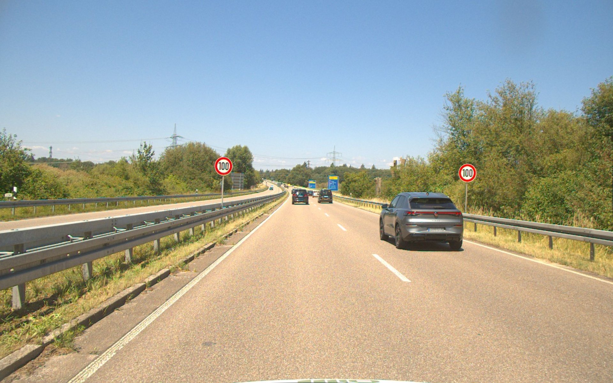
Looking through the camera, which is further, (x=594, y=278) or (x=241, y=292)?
(x=594, y=278)

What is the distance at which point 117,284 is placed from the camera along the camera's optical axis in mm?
7445

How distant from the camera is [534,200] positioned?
20706 millimetres

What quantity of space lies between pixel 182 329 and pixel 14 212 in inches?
1067

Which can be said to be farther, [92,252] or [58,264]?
[92,252]

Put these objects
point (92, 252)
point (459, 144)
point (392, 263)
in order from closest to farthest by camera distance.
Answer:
point (92, 252), point (392, 263), point (459, 144)

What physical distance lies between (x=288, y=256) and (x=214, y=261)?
184 centimetres

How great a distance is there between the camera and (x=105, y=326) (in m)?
5.81

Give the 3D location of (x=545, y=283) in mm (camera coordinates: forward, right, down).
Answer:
(8891, 4028, 1557)

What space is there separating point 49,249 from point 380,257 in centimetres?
713

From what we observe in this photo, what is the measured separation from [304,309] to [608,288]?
5.15 meters

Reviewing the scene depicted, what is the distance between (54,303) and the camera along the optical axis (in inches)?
253

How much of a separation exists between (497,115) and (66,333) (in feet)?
91.2

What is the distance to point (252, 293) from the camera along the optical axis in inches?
304

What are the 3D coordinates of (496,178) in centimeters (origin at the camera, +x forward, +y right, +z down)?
(2605, 936, -47)

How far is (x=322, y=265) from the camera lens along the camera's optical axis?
10794 millimetres

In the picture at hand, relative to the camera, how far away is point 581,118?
20.0 m

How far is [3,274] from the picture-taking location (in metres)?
5.27

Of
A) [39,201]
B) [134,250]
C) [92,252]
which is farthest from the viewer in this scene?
[39,201]

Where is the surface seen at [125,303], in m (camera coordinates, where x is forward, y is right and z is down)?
(6.86, -2.48, 1.46)

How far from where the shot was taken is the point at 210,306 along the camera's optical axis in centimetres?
681

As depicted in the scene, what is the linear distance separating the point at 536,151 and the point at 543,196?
5.55 m

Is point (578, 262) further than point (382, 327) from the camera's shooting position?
Yes
